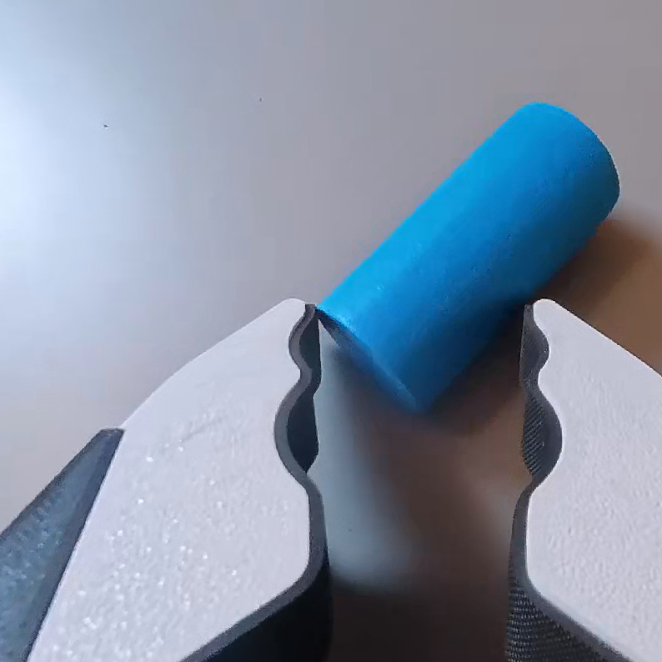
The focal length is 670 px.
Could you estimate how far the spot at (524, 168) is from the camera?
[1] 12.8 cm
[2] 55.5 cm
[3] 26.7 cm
1
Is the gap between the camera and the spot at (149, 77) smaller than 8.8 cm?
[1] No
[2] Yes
1
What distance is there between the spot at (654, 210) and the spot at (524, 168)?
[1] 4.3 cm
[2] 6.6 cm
1
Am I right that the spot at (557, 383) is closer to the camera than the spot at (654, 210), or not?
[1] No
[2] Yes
2
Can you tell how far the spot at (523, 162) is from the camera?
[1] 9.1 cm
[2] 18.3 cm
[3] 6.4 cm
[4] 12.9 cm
4
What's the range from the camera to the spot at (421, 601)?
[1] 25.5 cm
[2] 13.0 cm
2
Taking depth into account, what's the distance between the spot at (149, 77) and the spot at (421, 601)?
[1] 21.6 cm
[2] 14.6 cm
2
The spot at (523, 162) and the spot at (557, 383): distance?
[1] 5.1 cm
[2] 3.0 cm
1
